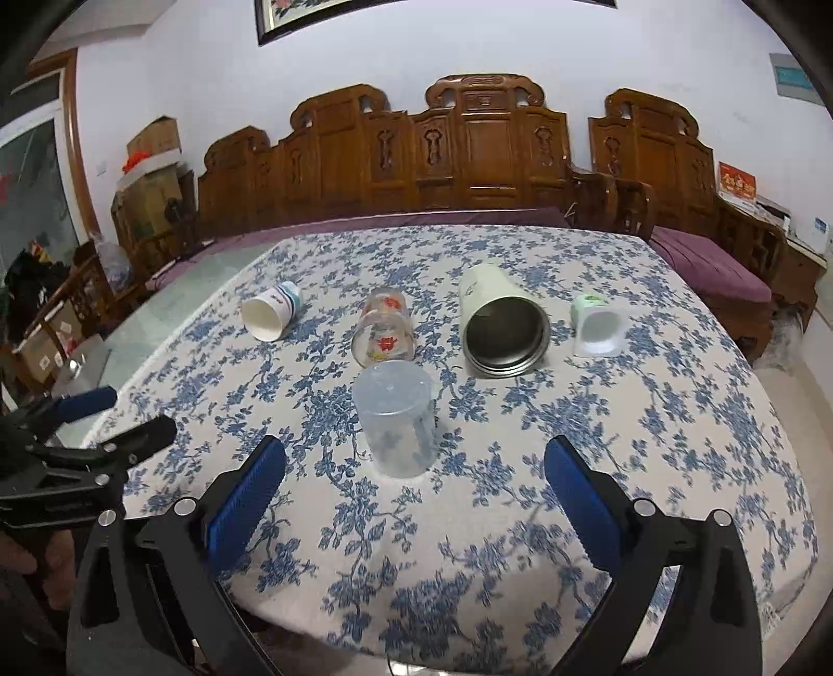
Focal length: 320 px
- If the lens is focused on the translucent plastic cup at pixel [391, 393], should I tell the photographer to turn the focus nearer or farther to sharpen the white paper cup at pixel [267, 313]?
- Farther
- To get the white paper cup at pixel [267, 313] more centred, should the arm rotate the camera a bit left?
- Yes
